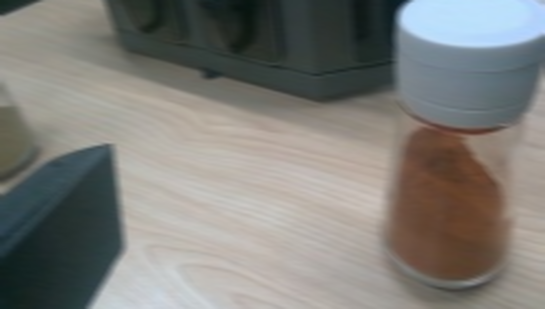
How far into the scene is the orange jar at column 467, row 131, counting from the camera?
approximately 175 mm
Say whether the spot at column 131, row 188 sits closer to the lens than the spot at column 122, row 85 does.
yes
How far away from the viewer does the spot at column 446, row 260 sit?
approximately 212 mm
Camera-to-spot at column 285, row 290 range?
approximately 242 mm
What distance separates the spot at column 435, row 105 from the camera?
approximately 172 mm
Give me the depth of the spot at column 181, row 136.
approximately 366 mm
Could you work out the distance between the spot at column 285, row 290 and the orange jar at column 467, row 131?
approximately 122 mm
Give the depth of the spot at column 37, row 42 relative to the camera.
approximately 558 mm
